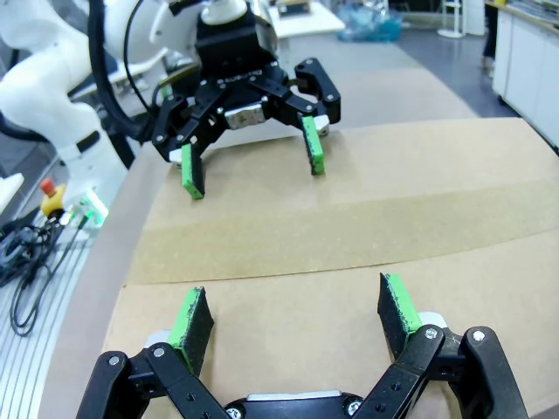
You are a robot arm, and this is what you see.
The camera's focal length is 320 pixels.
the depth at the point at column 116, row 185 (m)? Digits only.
0.601
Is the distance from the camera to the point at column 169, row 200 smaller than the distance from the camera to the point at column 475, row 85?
Yes
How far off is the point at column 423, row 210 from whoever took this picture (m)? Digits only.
0.183
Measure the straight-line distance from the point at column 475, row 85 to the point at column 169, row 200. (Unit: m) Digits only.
2.986
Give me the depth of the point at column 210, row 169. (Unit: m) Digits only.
0.253
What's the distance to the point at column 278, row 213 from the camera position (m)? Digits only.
0.204
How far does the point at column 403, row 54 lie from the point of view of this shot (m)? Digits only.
2.894
